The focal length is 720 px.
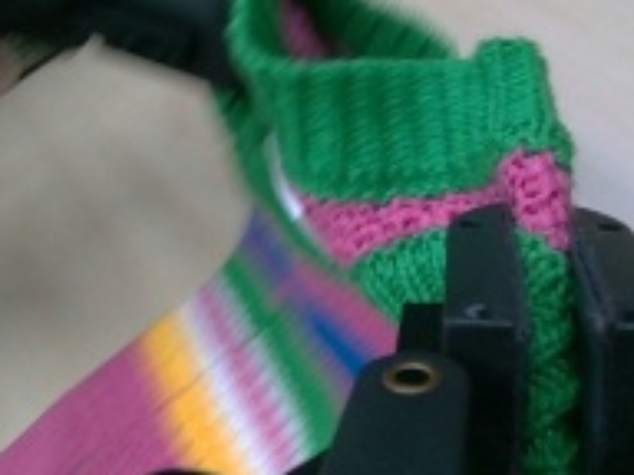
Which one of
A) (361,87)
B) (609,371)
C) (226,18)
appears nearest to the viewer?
(609,371)

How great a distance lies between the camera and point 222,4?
6.75 inches

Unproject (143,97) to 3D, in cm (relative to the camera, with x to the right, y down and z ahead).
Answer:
(-7.2, -6.0, 32.5)

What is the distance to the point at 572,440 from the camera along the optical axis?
78 millimetres

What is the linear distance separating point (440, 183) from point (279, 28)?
0.228 ft

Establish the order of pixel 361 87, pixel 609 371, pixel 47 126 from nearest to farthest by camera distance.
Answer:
pixel 609 371 → pixel 361 87 → pixel 47 126

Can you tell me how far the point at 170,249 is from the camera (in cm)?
26.8

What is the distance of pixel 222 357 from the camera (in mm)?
226

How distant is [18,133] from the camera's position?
1.128 ft

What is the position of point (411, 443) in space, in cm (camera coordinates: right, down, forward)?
(0.8, 1.7, 5.8)

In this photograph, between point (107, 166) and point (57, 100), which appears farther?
point (57, 100)

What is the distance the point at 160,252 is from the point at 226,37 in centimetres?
11.9

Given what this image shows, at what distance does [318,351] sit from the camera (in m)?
0.211

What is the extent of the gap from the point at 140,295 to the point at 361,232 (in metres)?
0.146

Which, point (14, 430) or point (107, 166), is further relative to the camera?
point (107, 166)

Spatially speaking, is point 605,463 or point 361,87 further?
point 361,87

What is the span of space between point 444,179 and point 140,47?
0.086m

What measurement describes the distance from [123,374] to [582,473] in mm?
181

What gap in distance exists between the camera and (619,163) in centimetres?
21.2

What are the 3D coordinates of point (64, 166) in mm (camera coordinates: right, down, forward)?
(-100, -29, 318)

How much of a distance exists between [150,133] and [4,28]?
0.144 m

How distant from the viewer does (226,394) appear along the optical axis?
0.714 feet

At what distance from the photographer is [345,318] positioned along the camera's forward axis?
212 mm
